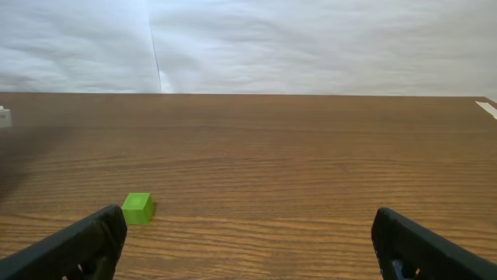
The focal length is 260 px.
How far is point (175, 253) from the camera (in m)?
0.27
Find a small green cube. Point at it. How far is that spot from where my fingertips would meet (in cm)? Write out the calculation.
Where the fingertips would meet: pixel (248, 221), depth ~ 9.9 cm
Small green cube: pixel (137, 207), depth ~ 28.8 cm
Ahead = object depth - fingertip depth = 28.8 - 9.9 = 18.9 cm
Right of the fingertips ~ -12.6 cm
Down from the fingertips ~ 4.3 cm
Straight-line distance = sqrt(ahead**2 + right**2 + down**2) = sqrt(18.9**2 + (-12.6)**2 + 4.3**2) = 23.1 cm
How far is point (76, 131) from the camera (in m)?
0.49
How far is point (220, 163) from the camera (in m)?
0.40
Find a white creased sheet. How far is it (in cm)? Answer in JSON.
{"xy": [76, 47], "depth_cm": 58.3}
